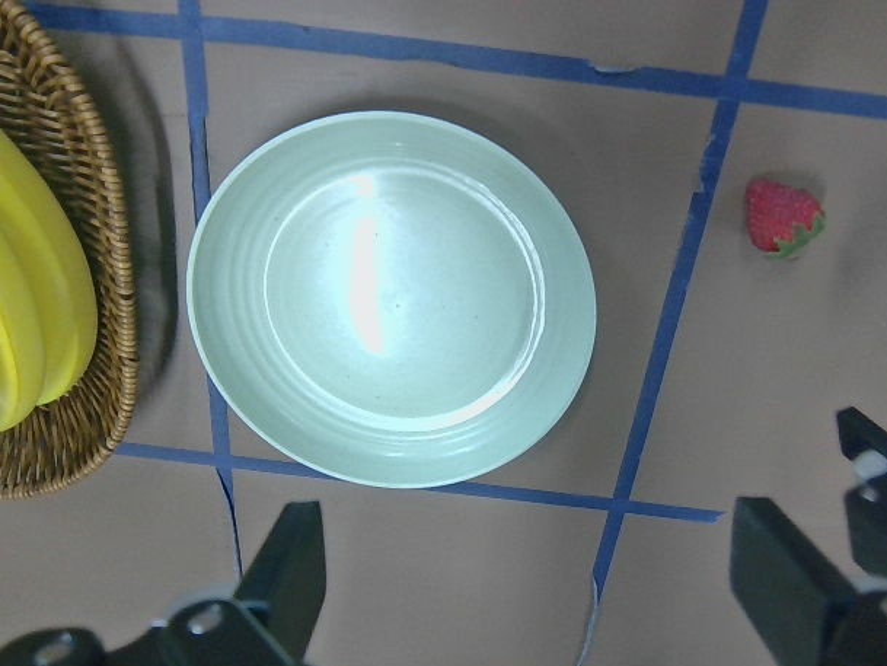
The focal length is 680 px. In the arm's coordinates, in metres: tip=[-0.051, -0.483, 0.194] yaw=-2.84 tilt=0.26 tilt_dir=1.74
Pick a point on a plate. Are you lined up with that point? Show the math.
Plate: at (393, 295)
Where the gripper would land: (521, 255)
Offset right in the image ≈ -0.064 m
Offset up in the image ≈ -0.020 m
Image right, in the arm's axes = (cos(yaw), sin(yaw)) = (cos(-2.84), sin(-2.84)) = (-0.955, -0.297)
Image up, in the arm's axes = (-sin(yaw), cos(yaw)) = (0.297, -0.955)
Move = offset right * image right + offset up * image up = -0.064 * (-0.955, -0.297) + (-0.020) * (0.297, -0.955) = (0.055, 0.038) m
Target = tip + move = (-0.051, -0.483) + (0.055, 0.038) = (0.004, -0.445) m
Distance to move = sqrt(0.055^2 + 0.038^2) = 0.067 m
Lined up (within 0.02 m)? 0.067 >= 0.02, so no
